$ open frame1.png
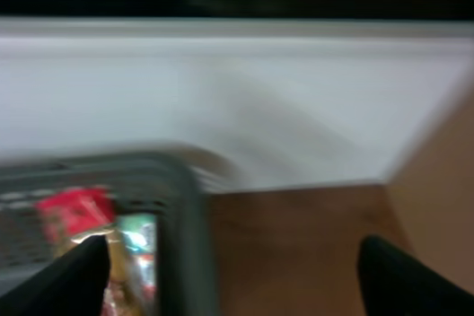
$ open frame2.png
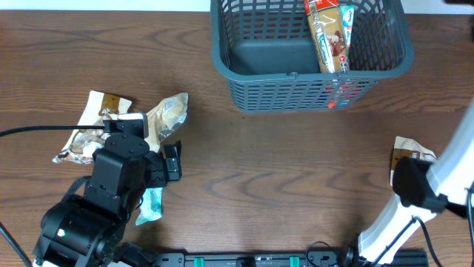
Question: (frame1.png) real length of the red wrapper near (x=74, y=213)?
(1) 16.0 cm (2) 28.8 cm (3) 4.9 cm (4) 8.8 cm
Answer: (4)

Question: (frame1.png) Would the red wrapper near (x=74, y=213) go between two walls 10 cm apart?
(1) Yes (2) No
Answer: (1)

